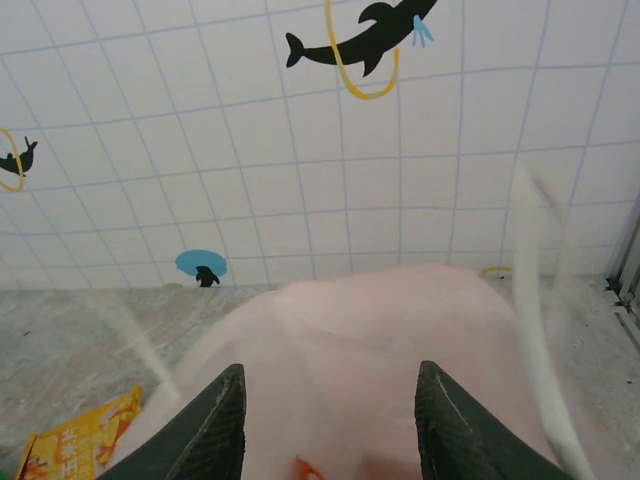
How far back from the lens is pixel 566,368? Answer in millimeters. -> 434mm
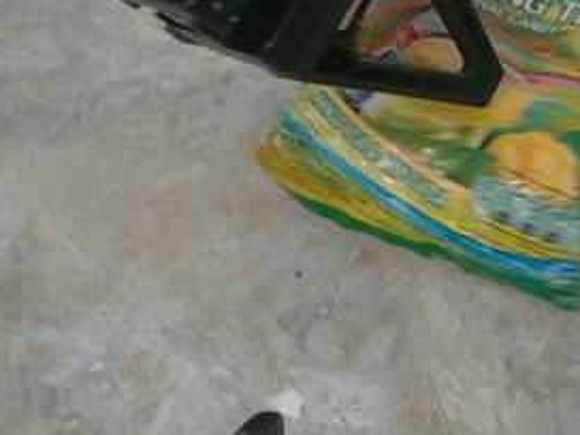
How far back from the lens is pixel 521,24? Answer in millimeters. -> 287mm
